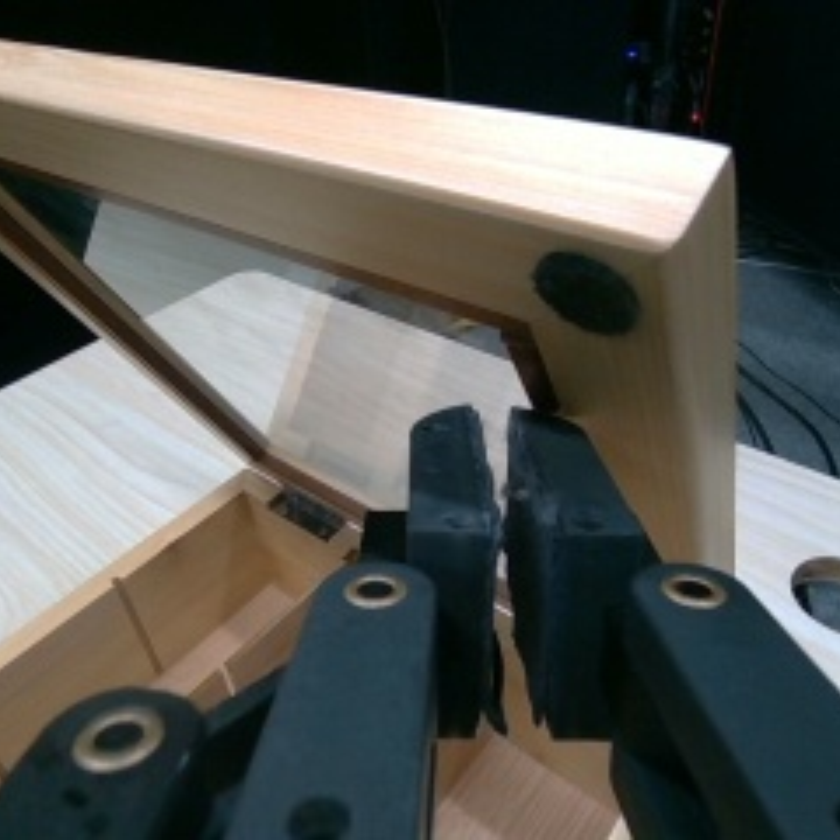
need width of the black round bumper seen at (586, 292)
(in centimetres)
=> About 1.1 cm.
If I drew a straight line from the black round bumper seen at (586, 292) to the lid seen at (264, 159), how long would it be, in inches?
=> About 1.7 in.
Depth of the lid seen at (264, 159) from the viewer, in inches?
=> About 3.6 in.
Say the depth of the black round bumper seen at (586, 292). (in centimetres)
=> About 7.8 cm.
